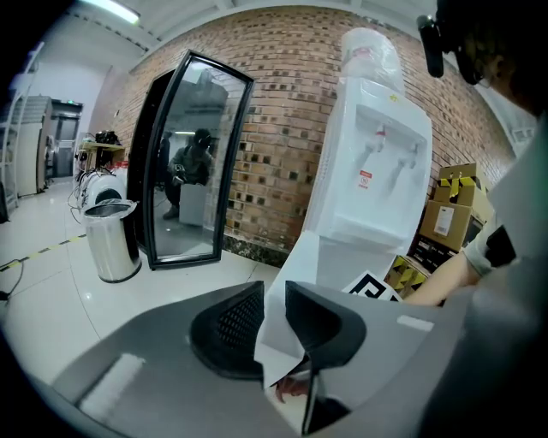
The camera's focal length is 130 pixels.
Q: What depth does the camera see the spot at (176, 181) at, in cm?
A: 48.0 cm
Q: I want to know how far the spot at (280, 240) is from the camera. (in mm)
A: 770 mm
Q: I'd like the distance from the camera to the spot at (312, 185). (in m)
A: 0.671 m
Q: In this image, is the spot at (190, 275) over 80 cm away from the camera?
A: no
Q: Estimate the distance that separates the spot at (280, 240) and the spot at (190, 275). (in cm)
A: 52.7 cm
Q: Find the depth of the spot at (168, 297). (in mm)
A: 388 mm
